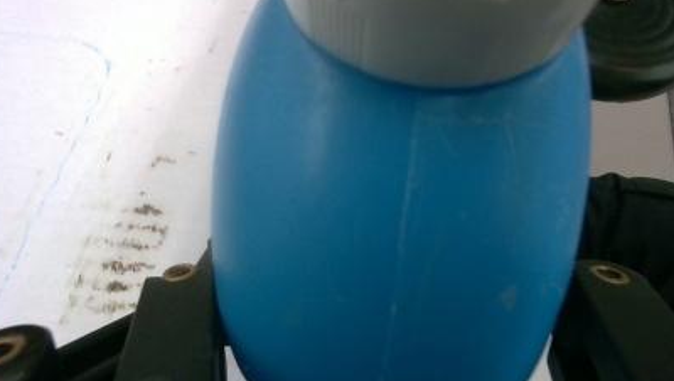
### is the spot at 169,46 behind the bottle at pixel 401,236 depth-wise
yes

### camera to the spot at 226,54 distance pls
0.263 meters

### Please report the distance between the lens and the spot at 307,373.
0.064 meters

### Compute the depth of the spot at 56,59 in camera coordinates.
0.255 meters

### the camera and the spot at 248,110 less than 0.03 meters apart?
no

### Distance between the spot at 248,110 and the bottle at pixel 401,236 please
0.033 meters

